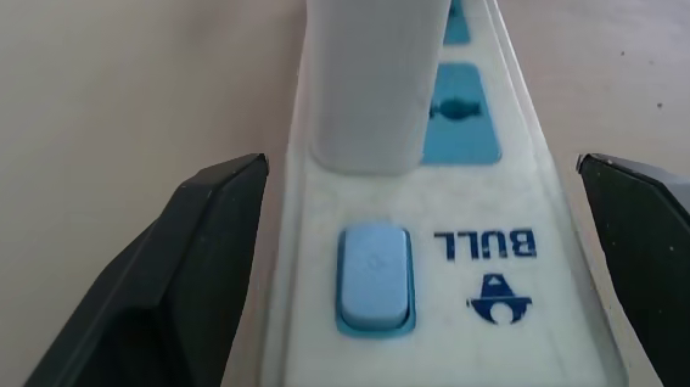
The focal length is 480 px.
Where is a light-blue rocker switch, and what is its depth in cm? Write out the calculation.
Position in the image: (374, 278)
Opposite edges: (376, 223), (376, 336)
Apparent span = 336 - 223 = 113 px
Physical span ≈ 2.0 cm
Distance = focal length * physical span / apparent span = 480 * 2.0 / 113 = 8.5 cm
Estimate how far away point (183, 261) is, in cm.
6.4
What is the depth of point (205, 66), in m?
0.170
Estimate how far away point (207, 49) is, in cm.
17.6
